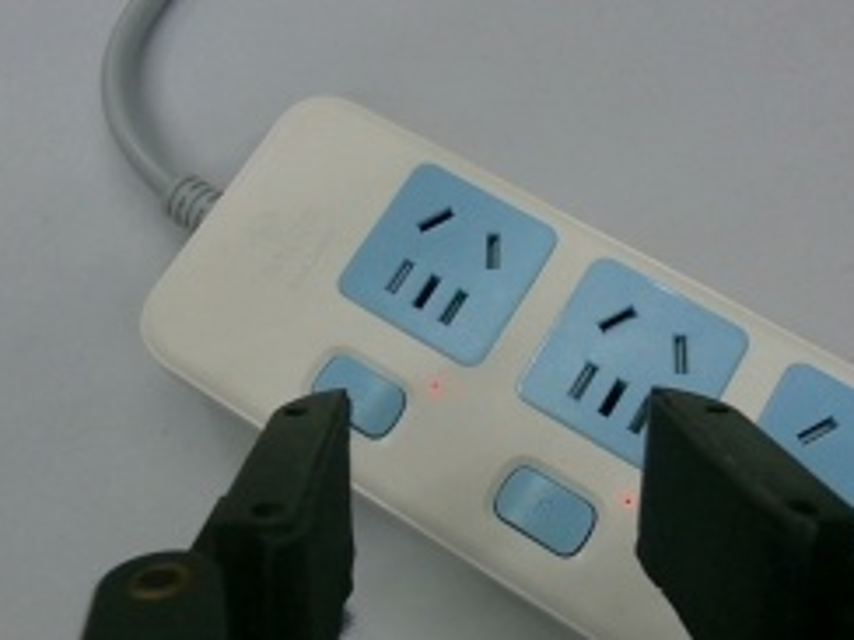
Length of the straight line joining the power strip located at column 379, row 274 and the blue switch located at column 537, row 505? Use a full sentence.
The distance separating the power strip located at column 379, row 274 and the blue switch located at column 537, row 505 is roughly 5.5 cm.
What's the actual width across the blue switch located at column 537, row 505? Use a full sentence.
The blue switch located at column 537, row 505 has a width of 1.1 cm.
how long is the blue switch located at column 537, row 505 actually, not in the image
Use a full sentence.
The longest visible dimension of the blue switch located at column 537, row 505 is 1.7 cm.
Estimate depth: the power strip located at column 379, row 274. Use a full sentence.
Measured from the camera, the power strip located at column 379, row 274 is 15.3 cm away.
